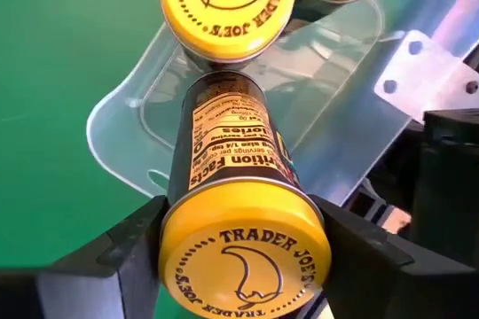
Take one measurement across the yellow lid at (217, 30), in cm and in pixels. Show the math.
Real size: about 3.8 cm
Edge pixels: (173, 30), (280, 30)
Apparent size = 280 - 173 = 107 px
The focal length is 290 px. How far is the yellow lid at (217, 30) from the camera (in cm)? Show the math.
Distance from the camera = focal length * real size / apparent size = 290 * 3.8 / 107 = 10.3 cm
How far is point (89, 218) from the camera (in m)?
0.237
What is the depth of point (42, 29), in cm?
20.0
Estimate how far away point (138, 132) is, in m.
0.221
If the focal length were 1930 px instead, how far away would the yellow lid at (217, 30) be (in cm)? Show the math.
Distance from the camera = focal length * real size / apparent size = 1930 * 3.8 / 107 = 68.5 cm
